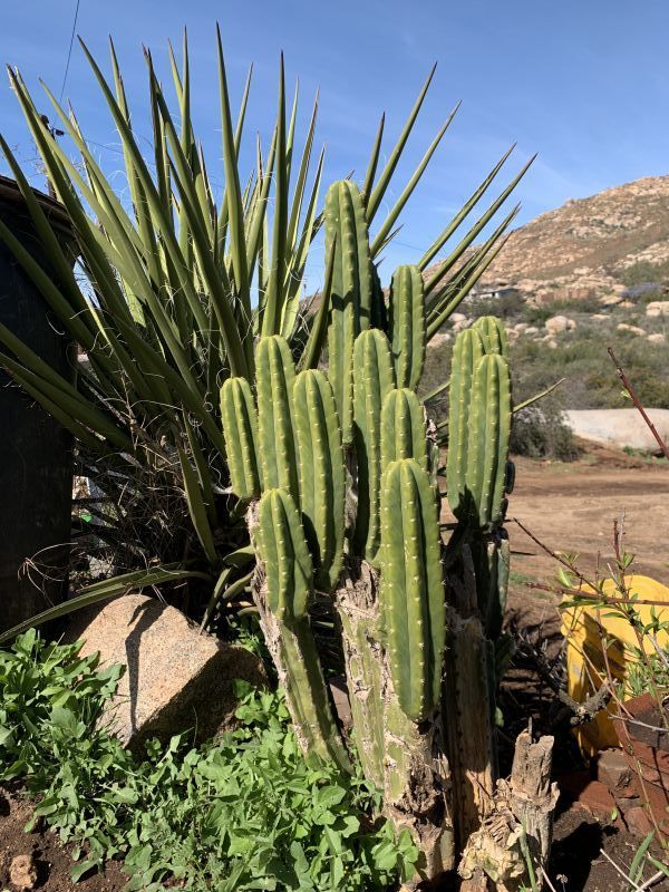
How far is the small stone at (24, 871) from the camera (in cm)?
189.9
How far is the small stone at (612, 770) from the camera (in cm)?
245.1
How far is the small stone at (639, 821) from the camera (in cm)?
225.4
